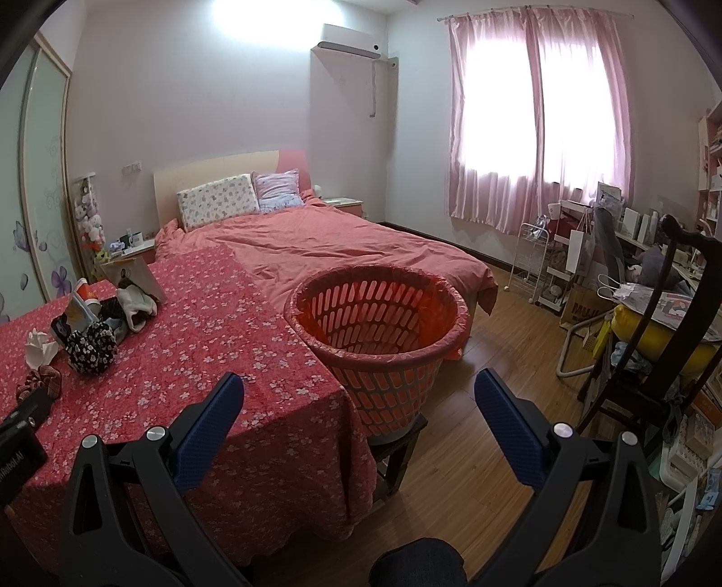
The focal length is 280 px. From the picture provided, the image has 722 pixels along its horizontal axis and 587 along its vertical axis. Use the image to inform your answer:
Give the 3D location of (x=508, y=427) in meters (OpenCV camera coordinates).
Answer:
(0.049, 0.045, 0.076)

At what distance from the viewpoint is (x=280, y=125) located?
2.143m

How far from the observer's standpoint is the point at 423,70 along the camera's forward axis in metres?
2.196

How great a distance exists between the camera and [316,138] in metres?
2.413

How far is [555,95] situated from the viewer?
1.303 metres

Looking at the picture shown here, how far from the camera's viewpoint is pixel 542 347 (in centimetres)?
130.1

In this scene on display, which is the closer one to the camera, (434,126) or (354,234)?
(354,234)

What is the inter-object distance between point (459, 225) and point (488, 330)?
1.413 m

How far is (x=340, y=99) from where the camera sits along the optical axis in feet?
7.781

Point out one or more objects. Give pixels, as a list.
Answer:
- lined orange basket [383, 356]

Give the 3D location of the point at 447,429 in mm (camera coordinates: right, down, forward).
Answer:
(320, 505, 921)

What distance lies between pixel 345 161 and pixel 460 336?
2.816 m

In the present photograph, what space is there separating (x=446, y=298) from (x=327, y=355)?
0.211 meters

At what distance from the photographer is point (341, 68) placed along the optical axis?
86.69 inches

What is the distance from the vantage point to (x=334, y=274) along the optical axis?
48.8 centimetres

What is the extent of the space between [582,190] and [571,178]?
0.123m

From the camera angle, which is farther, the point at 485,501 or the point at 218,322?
the point at 485,501

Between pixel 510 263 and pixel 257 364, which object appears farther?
pixel 510 263
